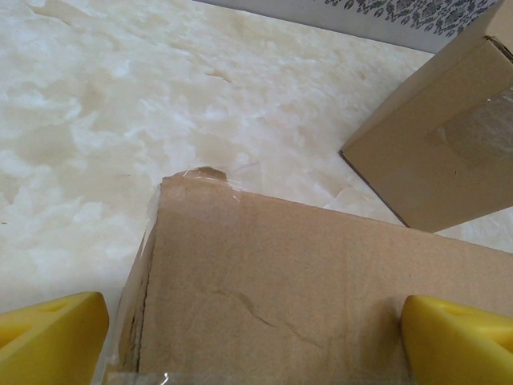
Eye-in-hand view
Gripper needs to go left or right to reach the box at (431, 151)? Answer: Right
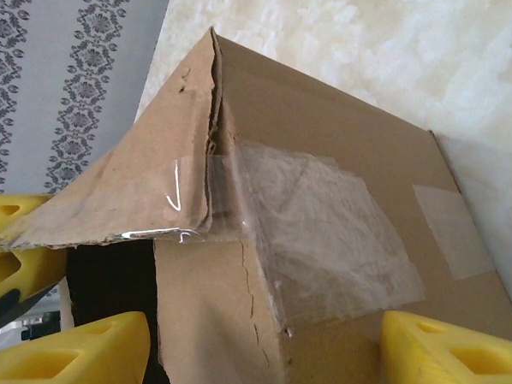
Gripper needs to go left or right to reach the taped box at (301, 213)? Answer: Right
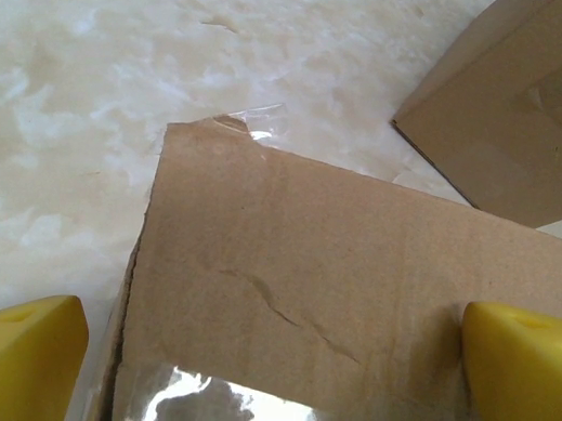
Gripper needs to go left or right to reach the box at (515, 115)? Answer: Right
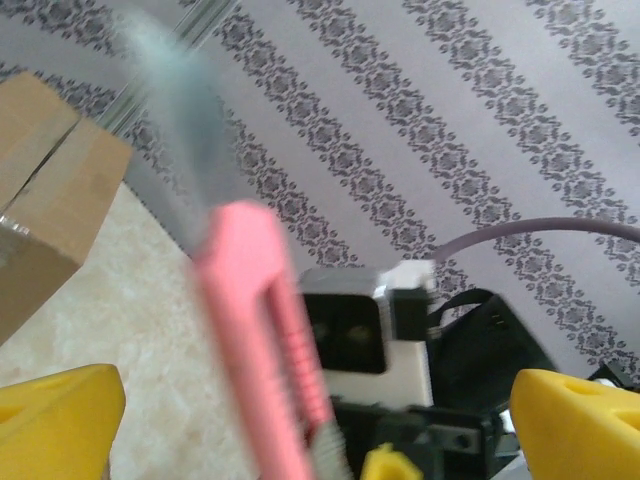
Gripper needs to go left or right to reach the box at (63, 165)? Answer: Left
